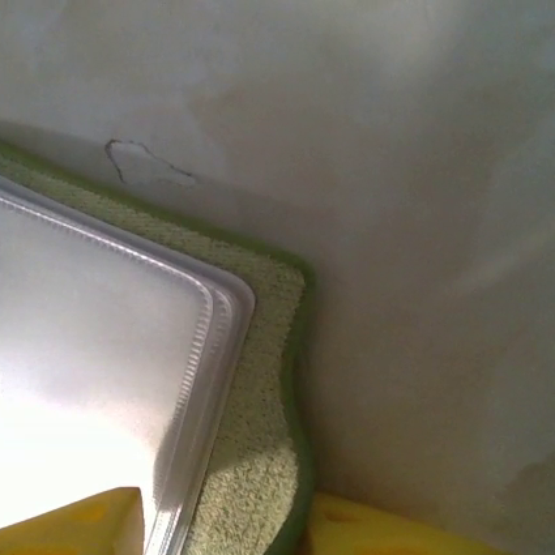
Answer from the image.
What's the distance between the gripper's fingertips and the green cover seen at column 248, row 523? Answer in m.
0.006 m

